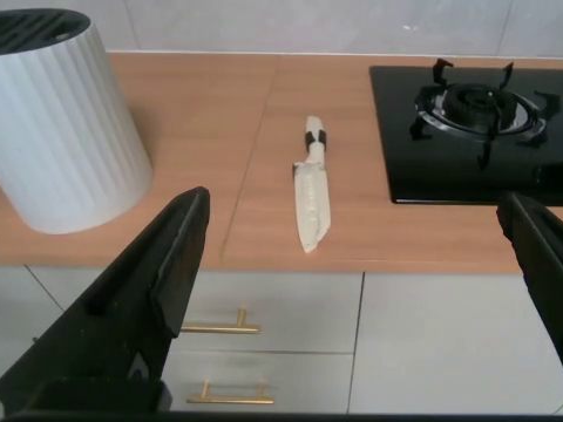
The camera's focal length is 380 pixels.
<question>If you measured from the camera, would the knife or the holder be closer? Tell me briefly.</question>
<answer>Pretty sure it's the holder.</answer>
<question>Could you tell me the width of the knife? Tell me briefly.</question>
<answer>My estimate is 4.4 centimeters.</answer>
